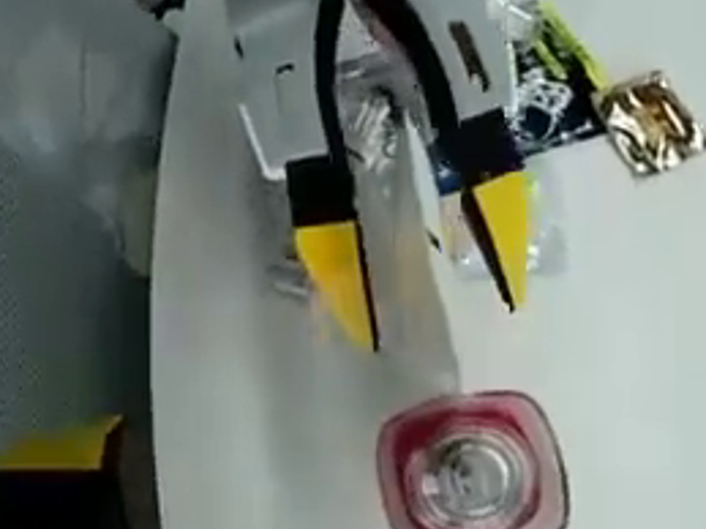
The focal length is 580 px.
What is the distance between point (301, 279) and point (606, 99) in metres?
0.21

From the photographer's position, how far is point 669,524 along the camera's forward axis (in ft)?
0.77

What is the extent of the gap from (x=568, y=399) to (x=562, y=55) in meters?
0.21

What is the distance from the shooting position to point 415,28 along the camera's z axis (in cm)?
18.1

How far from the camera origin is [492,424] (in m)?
0.12

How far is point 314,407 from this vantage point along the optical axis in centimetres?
28.6

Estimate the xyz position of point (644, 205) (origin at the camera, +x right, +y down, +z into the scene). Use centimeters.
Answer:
(16.4, -3.0, 29.3)

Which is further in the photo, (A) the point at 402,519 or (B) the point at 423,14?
(B) the point at 423,14

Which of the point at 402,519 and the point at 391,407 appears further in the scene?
the point at 391,407

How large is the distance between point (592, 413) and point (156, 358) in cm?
23.1

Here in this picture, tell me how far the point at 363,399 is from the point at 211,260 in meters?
0.12

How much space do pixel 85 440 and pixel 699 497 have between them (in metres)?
0.27

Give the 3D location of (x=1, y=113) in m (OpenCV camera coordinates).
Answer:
(-0.216, -0.079, 0.291)

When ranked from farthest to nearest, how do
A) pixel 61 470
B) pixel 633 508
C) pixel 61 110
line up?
1. pixel 61 110
2. pixel 633 508
3. pixel 61 470

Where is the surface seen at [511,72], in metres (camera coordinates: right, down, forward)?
(0.052, -0.064, 0.179)

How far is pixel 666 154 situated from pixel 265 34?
0.25 metres

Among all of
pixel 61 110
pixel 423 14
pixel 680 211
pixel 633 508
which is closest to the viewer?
pixel 423 14

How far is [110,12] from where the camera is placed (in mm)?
344

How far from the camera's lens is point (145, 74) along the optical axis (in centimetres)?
37.5

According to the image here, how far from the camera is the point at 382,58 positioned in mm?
350

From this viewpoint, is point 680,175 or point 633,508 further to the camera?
point 680,175

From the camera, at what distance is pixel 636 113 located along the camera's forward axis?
30.9 cm

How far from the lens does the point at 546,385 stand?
10.67 inches
